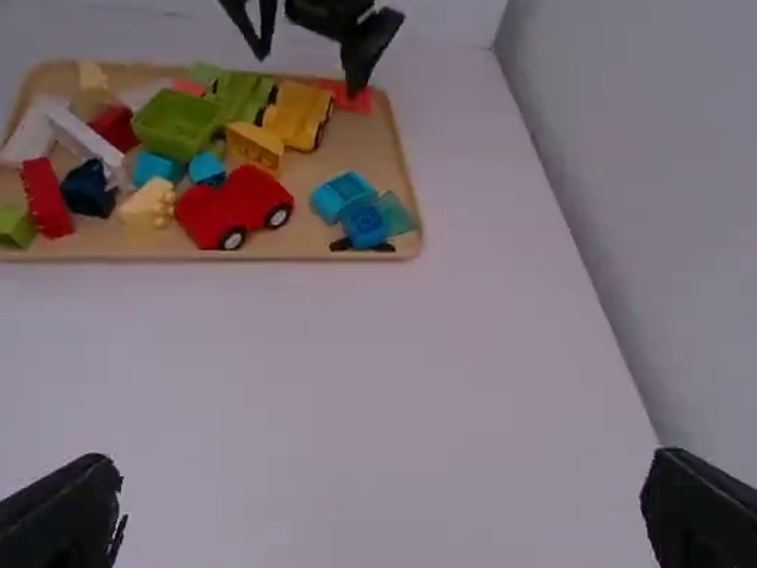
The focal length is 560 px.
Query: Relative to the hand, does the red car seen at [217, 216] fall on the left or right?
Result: For the red car seen at [217, 216], it's left.
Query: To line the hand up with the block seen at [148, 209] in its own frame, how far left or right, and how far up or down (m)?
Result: Aligning the claw with the block seen at [148, 209] in the end effector's frame takes 0.194 m left and 0.073 m down.
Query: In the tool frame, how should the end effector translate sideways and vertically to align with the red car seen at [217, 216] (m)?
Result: The sideways and vertical offset from the gripper's axis to the red car seen at [217, 216] is 0.139 m left and 0.082 m down.
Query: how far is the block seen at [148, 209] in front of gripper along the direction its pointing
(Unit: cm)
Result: 36.2 cm ahead.
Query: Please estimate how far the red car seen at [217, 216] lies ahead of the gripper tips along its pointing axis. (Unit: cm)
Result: About 37.0 cm.
